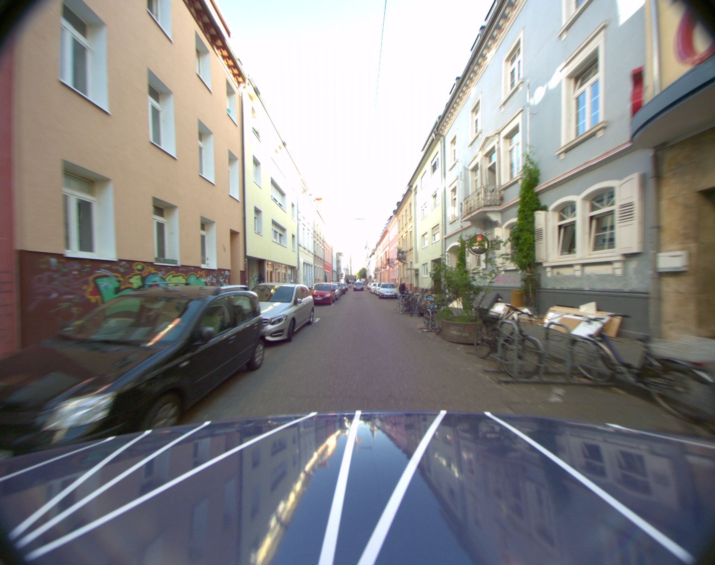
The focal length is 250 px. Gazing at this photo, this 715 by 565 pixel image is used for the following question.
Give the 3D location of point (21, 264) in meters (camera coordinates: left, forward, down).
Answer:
(5.55, 4.14, -0.34)

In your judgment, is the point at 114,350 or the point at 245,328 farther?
the point at 245,328

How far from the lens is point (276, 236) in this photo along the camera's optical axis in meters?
18.4

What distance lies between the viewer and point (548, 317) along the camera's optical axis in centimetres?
780

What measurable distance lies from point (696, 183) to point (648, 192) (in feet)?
2.73

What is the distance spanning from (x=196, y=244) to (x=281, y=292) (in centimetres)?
362

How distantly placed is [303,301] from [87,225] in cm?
547

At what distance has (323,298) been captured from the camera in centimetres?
1663

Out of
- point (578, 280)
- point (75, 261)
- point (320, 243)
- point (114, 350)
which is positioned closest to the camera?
point (114, 350)

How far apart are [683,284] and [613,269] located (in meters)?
1.41

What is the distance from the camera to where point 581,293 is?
6.96 metres

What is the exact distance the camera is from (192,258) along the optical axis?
834 centimetres

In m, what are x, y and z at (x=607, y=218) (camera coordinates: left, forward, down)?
(-6.41, 6.47, -1.71)

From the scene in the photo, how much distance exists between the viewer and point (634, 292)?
5631 mm

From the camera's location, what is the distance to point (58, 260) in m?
4.60

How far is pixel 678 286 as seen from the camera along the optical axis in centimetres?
480

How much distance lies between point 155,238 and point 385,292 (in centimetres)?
1713

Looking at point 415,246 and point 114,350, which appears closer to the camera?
point 114,350

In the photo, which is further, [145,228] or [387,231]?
[387,231]

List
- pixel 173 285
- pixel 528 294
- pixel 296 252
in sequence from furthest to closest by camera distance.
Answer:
pixel 296 252
pixel 528 294
pixel 173 285

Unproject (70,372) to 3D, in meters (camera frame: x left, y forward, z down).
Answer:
(2.62, 2.28, 0.79)

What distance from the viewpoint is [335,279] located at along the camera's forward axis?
200ft

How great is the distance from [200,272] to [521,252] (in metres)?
11.1
